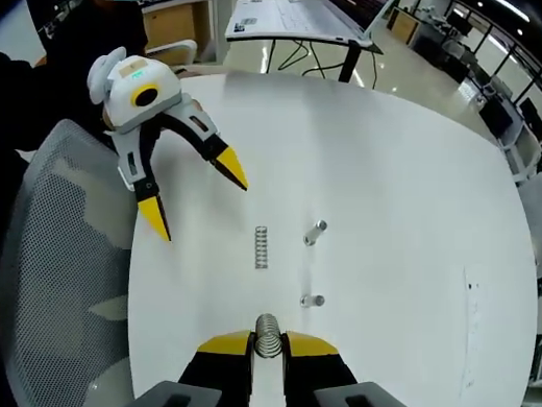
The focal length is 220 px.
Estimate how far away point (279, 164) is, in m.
0.323
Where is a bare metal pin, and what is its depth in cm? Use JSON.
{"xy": [312, 235], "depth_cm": 26.0}
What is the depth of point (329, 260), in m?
0.282
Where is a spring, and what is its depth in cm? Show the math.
Position in the image: (261, 232)
Endpoints: (261, 226), (261, 268)
Span in pixels = 268 - 226 = 42 px
True span ≈ 5.4 cm
Depth = focal length · true span / span in pixels = 220 · 5.4 / 42 = 28.3 cm
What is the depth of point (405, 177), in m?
0.334
